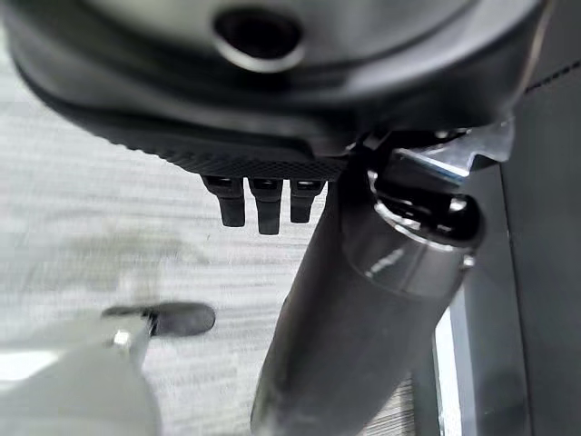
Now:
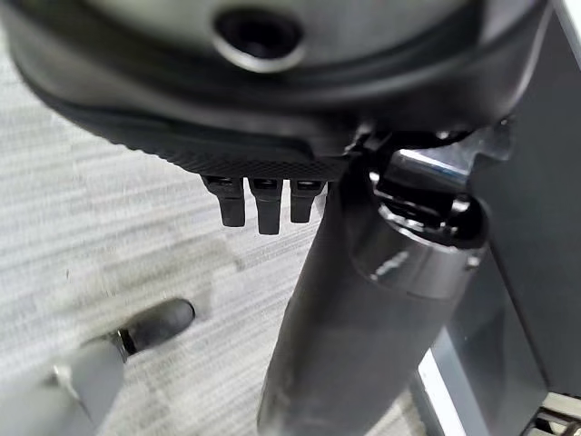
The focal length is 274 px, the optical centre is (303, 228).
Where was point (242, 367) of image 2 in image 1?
hidden
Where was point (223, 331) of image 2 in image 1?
hidden
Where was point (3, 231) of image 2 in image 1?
[179, 180]
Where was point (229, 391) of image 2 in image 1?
hidden
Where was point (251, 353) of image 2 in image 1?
hidden
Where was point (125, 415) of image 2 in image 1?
[212, 361]
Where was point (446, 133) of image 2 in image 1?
on the gripper
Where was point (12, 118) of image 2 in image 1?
hidden
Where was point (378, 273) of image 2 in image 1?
on the gripper
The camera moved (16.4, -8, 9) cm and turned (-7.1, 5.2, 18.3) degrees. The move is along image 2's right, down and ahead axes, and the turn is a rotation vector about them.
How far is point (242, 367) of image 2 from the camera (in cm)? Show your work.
Same point in image 1: hidden, so can't triangulate
Depth by eye ≈ 57.6 cm
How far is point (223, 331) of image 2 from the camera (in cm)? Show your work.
Same point in image 1: hidden, so can't triangulate
Depth by eye ≈ 57.1 cm
